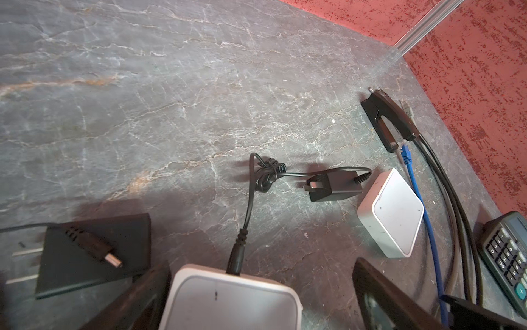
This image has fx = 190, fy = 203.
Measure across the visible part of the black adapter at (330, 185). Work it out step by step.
Physical size ≈ 6.3 cm
Edges: (304, 188), (360, 183)
Apparent size = √((360 - 304)² + (188 - 183)²) = 56 px
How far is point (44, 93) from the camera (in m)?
0.148
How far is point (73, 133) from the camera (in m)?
0.146
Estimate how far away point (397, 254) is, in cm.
22.1
